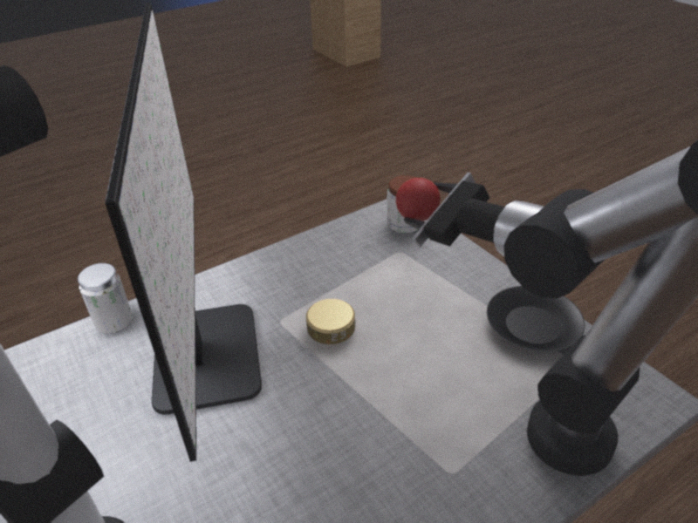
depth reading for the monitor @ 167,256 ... 71 cm
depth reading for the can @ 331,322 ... 102 cm
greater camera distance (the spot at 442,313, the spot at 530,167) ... the spot at 530,167
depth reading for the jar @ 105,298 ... 101 cm
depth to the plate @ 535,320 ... 105 cm
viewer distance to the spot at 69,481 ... 60 cm
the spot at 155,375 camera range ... 97 cm
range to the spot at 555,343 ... 100 cm
